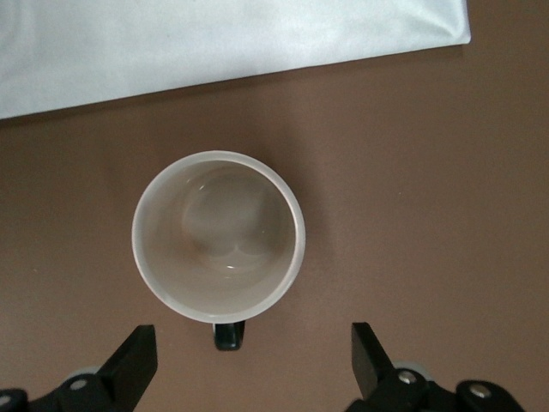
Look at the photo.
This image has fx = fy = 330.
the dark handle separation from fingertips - 2.1 inches
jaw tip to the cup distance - 4.6 inches
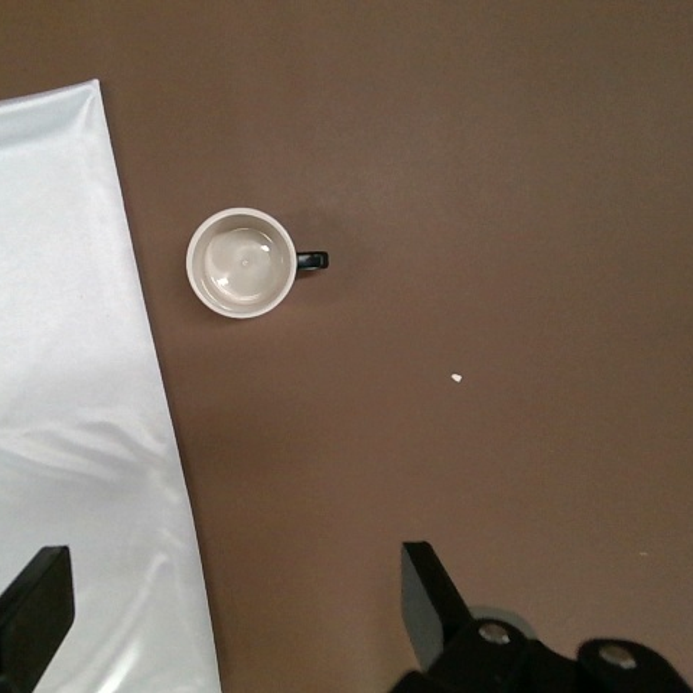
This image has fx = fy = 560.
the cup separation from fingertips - 16.6 inches
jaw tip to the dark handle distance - 14.7 inches
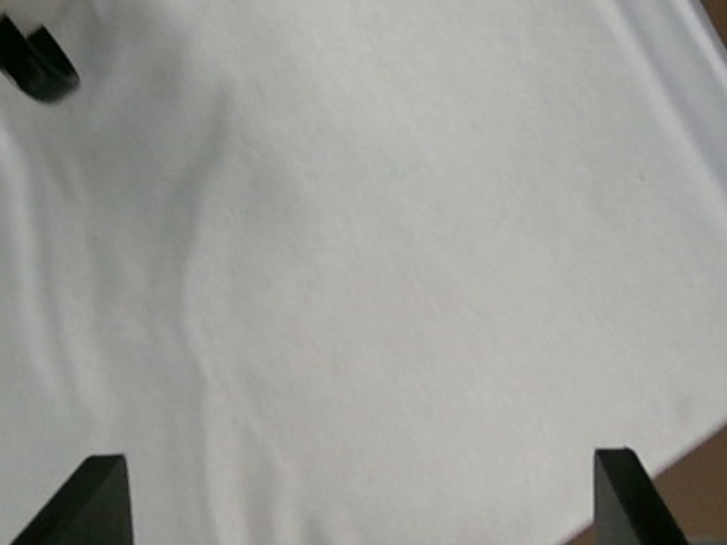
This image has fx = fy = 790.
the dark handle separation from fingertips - 9.5 inches
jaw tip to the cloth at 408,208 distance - 10.2 inches
